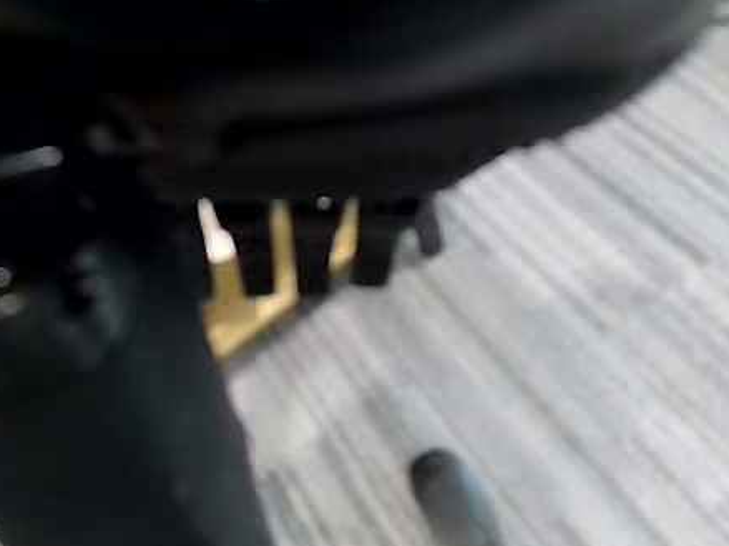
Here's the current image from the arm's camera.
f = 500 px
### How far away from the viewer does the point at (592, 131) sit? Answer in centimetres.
61.8 cm

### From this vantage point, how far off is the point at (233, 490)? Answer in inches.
2.6 in

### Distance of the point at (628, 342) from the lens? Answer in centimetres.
54.0 cm

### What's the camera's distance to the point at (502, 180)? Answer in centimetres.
62.6 cm

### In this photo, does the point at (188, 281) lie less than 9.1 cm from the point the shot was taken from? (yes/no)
yes

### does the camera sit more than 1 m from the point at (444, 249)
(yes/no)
no

